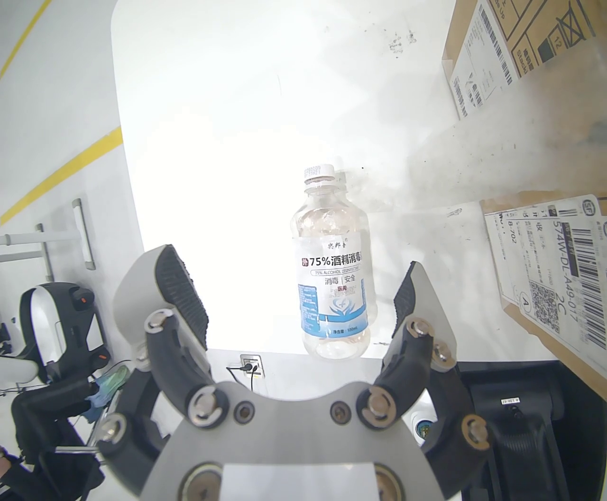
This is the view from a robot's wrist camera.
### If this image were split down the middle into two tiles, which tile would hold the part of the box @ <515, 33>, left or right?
right

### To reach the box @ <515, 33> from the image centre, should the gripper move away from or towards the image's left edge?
away from

